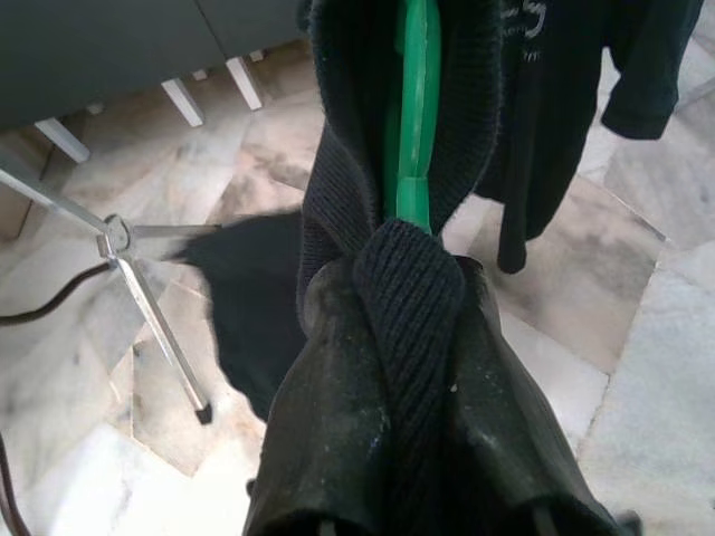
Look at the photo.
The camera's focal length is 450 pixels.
Query: Tell me how far into the scene point x=518, y=297 sits, measured from the camera. Report lengths in centimeters. Round it. Reply in plain English.
Result: The range from the camera to point x=518, y=297 is 83 cm.
Query: Work out how far point x=399, y=271 is from the camera's viewpoint. Report lengths in centimeters. Round it. Reply in plain English.
Result: Point x=399, y=271 sits 7 cm from the camera.
Query: From where this photo was taken, how far away is point x=240, y=63, in centimeters? Round it. Reply in plain English.
Result: Along the camera's viewing axis, point x=240, y=63 is 117 cm out.
Query: Find the depth of point x=378, y=323. Report lengths in centimeters. Round it. Reply in plain English.
Result: Measured from the camera, point x=378, y=323 is 6 cm away.
Query: camera to point x=425, y=98 distance pls
Report lengths in centimeters. Round it. Reply in plain English.
Result: Point x=425, y=98 appears at a camera distance of 8 cm.
